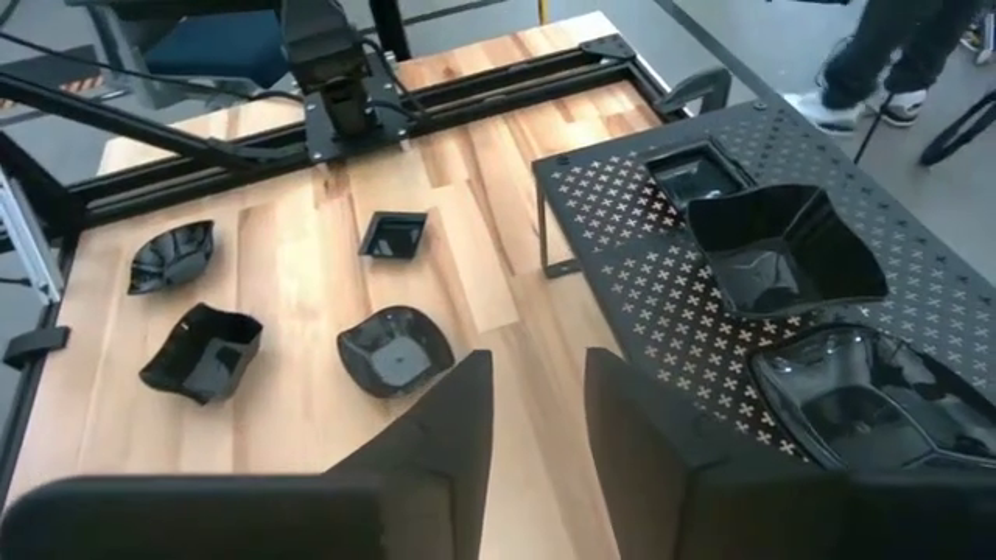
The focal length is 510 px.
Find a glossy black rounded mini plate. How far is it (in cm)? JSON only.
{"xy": [171, 259], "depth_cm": 53.7}
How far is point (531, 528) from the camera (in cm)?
36.7
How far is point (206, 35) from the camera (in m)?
1.428
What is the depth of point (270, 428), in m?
0.435
